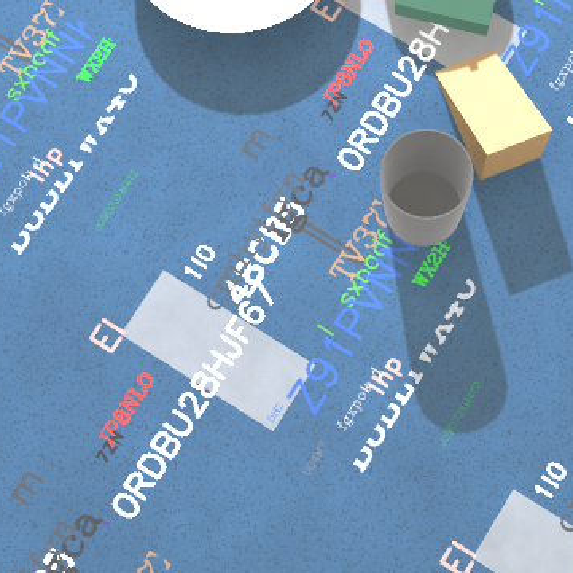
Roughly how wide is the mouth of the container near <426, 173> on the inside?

0.051 meters

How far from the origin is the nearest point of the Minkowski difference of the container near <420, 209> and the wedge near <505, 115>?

0.015 meters

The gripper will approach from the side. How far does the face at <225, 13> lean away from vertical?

52°

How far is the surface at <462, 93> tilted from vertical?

54°

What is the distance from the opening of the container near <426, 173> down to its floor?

0.079 meters

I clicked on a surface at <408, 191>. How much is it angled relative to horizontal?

0°

